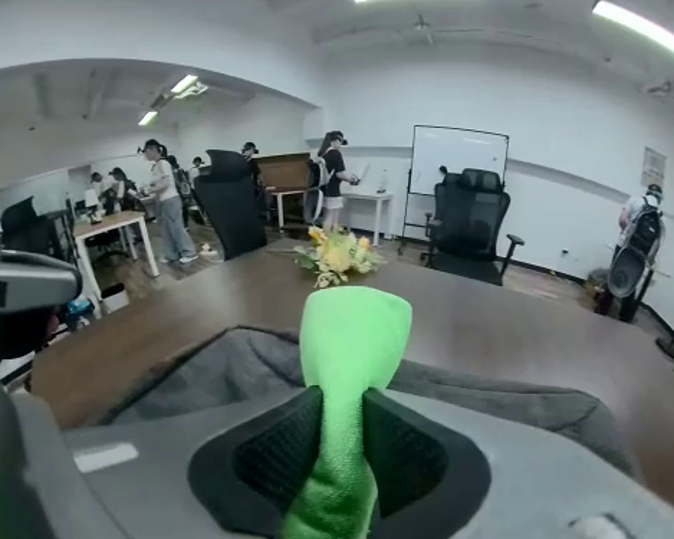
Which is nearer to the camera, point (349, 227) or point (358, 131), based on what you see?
point (358, 131)

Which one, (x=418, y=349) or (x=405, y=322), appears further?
(x=418, y=349)

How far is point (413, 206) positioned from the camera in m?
2.99

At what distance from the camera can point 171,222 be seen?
2.45 m

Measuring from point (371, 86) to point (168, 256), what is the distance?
12.451 ft

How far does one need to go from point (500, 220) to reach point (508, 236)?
242mm

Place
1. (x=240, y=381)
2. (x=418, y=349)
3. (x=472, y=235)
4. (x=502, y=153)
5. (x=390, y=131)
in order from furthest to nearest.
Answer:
(x=390, y=131) → (x=502, y=153) → (x=472, y=235) → (x=418, y=349) → (x=240, y=381)

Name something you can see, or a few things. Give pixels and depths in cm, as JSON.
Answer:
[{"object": "cloth", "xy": [348, 395], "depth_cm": 9.6}, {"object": "backpack", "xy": [532, 390], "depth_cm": 13.3}]

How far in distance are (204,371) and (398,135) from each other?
3500mm

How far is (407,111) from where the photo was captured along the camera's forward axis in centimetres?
263.3

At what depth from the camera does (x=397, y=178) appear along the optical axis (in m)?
3.15

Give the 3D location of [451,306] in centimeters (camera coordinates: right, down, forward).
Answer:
(22.8, 7.2, 39.5)

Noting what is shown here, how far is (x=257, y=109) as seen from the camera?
3655 millimetres

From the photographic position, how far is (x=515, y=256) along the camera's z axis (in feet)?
8.55

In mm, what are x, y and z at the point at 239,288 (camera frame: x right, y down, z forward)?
(-215, 39, 454)

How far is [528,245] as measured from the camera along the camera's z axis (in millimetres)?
2459

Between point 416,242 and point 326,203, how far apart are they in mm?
1496

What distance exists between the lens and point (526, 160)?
6.865 ft
